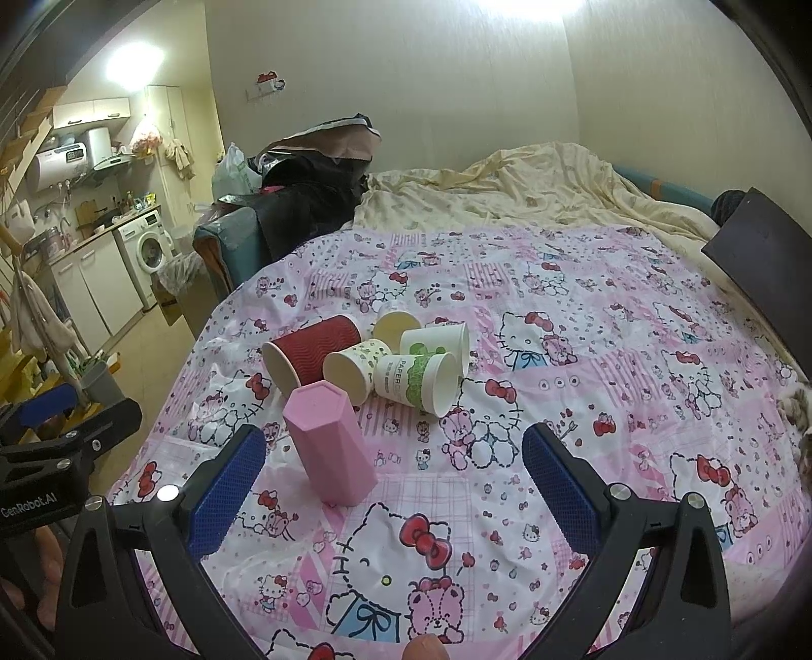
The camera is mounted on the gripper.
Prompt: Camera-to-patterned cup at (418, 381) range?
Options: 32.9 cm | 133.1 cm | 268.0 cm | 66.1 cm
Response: 32.9 cm

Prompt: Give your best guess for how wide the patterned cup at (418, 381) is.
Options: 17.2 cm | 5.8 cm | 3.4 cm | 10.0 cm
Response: 5.8 cm

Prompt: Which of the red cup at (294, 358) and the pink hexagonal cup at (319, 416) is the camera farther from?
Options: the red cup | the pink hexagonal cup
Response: the red cup

